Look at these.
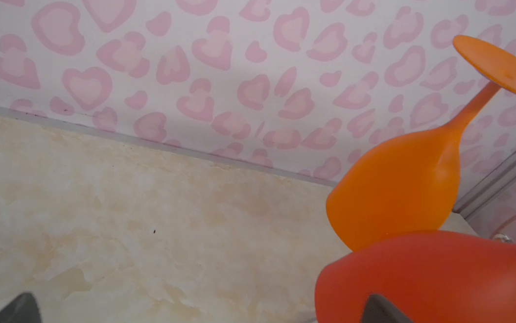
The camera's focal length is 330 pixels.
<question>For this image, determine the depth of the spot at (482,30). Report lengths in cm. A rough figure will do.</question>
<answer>60 cm</answer>
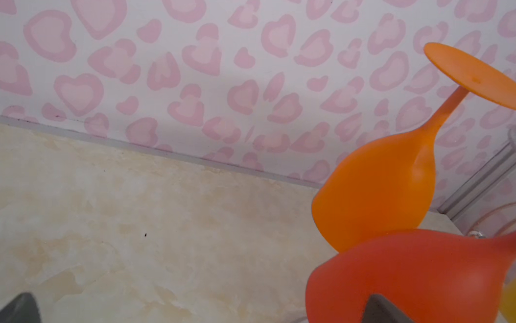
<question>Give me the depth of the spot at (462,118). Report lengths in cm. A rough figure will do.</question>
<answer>76 cm</answer>
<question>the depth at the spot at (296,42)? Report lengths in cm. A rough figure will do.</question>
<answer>53 cm</answer>
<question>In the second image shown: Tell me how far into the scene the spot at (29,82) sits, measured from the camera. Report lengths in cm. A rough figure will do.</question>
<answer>43 cm</answer>
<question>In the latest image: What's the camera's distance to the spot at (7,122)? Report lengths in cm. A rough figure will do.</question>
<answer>43 cm</answer>
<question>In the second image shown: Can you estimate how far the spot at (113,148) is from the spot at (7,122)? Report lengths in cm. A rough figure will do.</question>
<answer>16 cm</answer>
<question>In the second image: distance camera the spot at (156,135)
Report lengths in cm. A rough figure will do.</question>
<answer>56 cm</answer>
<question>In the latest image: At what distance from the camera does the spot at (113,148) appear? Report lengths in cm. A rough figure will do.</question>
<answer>50 cm</answer>
